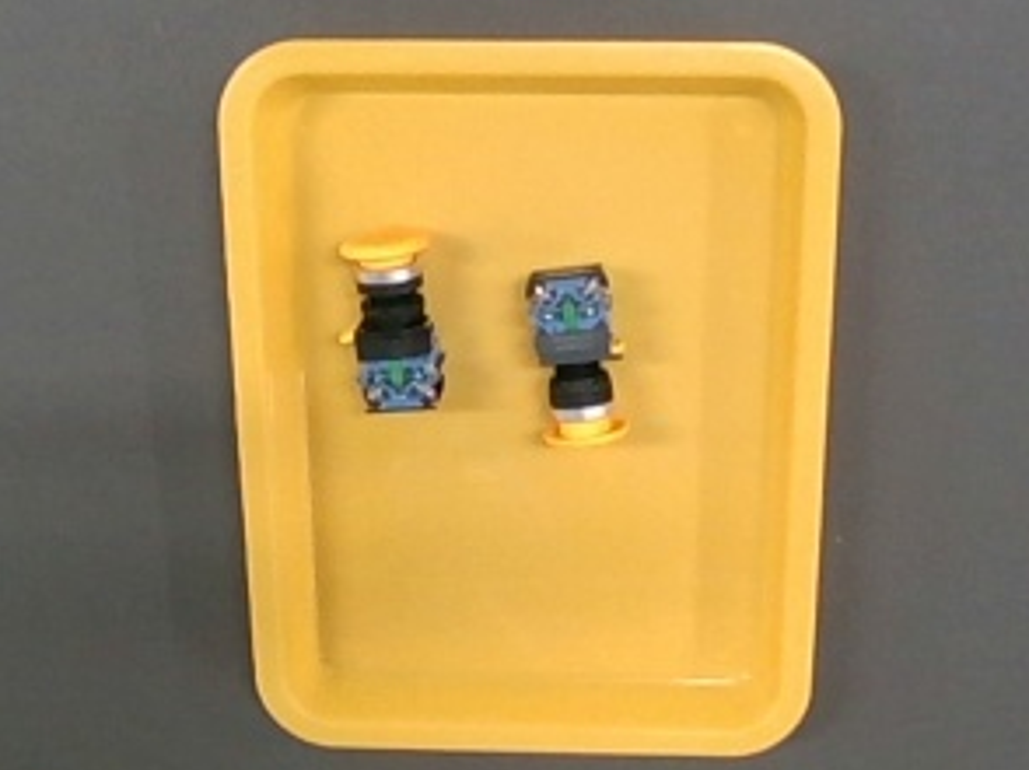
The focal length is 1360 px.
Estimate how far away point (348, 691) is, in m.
0.672
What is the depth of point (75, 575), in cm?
67.2
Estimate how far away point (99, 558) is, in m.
0.669
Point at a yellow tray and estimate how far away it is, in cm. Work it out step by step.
Position in the image: (274, 589)
Edge pixels: (522, 751), (531, 44)
Size in the image = √((531 - 522)² + (751 - 44)²) = 707 px
True size ≈ 33.5 cm
Depth = focal length · true size / size in the image = 1360 · 33.5 / 707 = 64.4 cm
